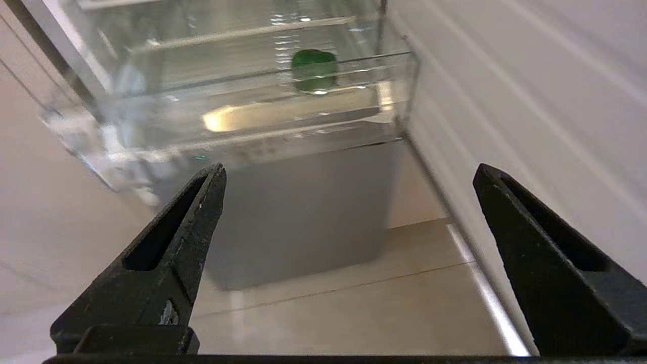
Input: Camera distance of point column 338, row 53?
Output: 67.1 cm.
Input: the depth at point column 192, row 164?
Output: 46.4 cm.
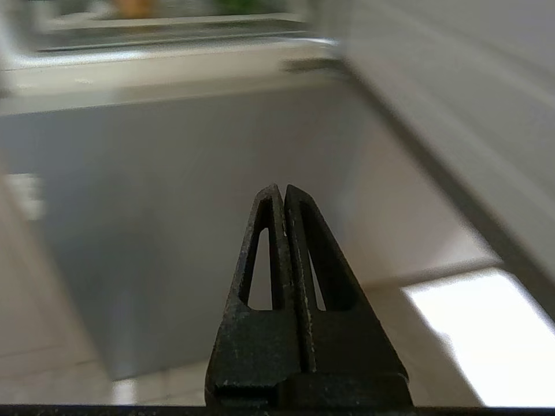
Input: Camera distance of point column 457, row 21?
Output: 36.6 cm.
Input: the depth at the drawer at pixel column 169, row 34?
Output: 59.6 cm.
